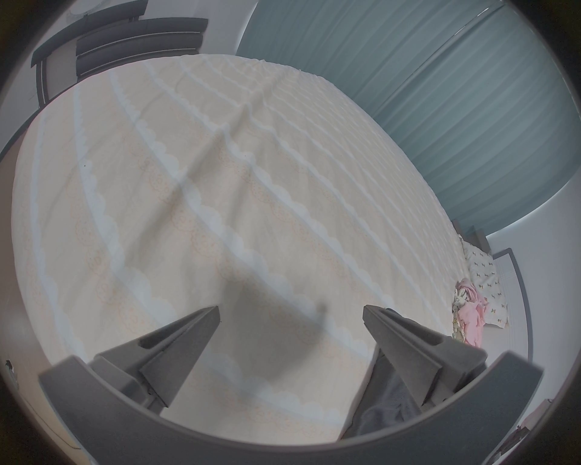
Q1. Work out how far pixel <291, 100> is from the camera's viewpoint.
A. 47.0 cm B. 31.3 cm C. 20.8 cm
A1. B

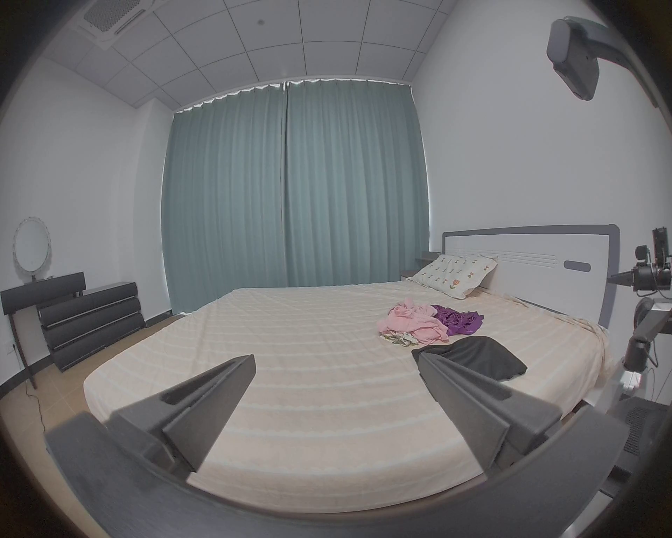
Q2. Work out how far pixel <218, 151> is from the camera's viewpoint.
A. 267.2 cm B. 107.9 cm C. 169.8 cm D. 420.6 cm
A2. C

